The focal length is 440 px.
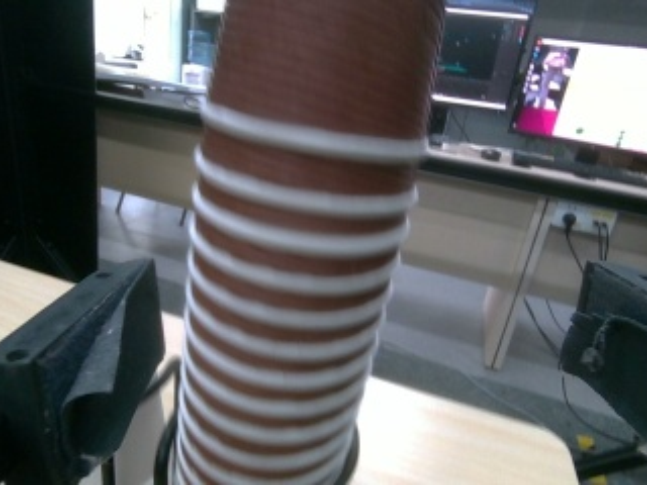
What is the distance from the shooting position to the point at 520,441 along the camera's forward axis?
42.5cm

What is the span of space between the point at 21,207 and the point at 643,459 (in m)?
1.865

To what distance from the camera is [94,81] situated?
121.6 centimetres

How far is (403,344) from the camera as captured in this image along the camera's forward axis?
1746 mm

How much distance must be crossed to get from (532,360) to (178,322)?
164.2cm

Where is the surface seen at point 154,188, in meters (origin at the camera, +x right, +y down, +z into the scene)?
(-0.714, -0.227, 1.855)

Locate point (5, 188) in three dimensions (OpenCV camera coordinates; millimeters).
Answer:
(-951, -160, 1299)

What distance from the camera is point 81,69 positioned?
1207mm

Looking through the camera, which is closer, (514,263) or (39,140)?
(39,140)

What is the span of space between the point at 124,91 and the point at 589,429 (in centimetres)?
202.0

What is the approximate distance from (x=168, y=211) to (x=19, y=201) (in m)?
1.425

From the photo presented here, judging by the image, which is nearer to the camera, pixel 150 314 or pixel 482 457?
pixel 150 314

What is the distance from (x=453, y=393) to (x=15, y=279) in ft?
4.442

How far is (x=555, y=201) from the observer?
4.597 feet

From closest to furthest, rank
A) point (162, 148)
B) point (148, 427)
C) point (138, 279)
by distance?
point (138, 279) < point (148, 427) < point (162, 148)

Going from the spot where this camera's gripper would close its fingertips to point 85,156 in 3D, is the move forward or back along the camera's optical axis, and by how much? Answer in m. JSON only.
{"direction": "forward", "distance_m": 1.175}

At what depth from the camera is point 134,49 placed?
300.9 centimetres

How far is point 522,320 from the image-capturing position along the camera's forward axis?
207.6 centimetres

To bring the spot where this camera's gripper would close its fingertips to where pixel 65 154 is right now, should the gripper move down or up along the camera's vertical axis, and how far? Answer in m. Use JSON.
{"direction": "up", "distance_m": 0.270}

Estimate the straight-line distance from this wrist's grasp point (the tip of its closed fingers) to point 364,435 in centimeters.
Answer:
34.1

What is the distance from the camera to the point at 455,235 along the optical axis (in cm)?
155.3

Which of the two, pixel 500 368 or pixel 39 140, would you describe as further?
pixel 500 368

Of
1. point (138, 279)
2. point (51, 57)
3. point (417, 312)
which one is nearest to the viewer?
point (138, 279)

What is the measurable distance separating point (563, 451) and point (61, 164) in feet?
4.666

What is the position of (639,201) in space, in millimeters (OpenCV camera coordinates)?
(674, -88, 929)

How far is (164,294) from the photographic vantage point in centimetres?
182.5

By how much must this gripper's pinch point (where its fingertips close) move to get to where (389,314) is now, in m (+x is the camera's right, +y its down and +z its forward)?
(0.284, 0.311, 1.845)
